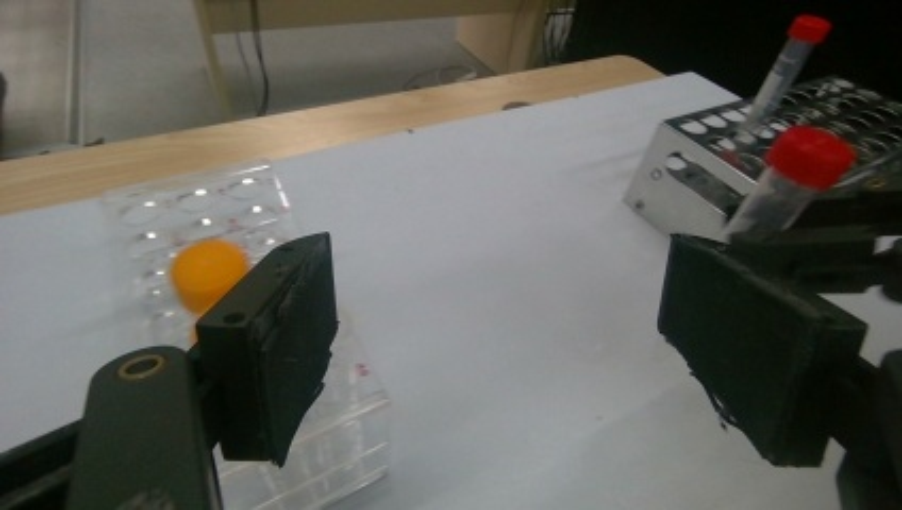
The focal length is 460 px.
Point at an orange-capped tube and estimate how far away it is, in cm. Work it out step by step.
Location: (211, 275)
Opposite edges: (179, 296), (231, 243)
Size in the image = √((231 − 179)² + (296 − 243)²) = 74 px
Real size ≈ 2.0 cm
Distance = focal length × real size ÷ size in the image = 460 × 2.0 ÷ 74 = 12.4 cm
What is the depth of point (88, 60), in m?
1.770
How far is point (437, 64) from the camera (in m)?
2.063
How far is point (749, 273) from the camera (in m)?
0.077
